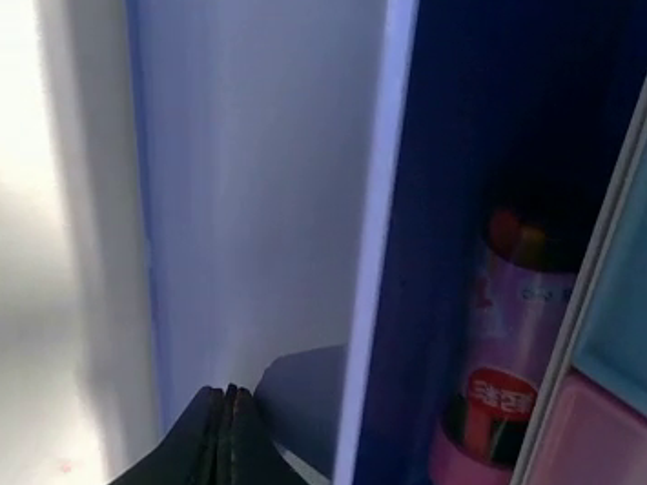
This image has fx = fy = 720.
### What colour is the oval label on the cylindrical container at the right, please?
Red

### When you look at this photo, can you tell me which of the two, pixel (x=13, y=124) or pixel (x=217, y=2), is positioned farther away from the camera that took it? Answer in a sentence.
Comparing how far pixel (x=13, y=124) and pixel (x=217, y=2) are from the camera, the farther is pixel (x=13, y=124).

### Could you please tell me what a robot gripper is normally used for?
Grasping and holding objects

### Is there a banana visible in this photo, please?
No, there isn't.

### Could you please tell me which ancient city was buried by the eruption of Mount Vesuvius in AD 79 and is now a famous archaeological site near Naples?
The ancient city was Pompeii.

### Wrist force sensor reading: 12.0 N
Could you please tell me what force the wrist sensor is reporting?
12.0 N

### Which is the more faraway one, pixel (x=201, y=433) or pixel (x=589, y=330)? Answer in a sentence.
Measured from the camera, the farther of pixel (x=201, y=433) and pixel (x=589, y=330) is pixel (x=589, y=330).

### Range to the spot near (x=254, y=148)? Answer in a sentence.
The camera sees the spot near (x=254, y=148) at a depth of 0.119 m.

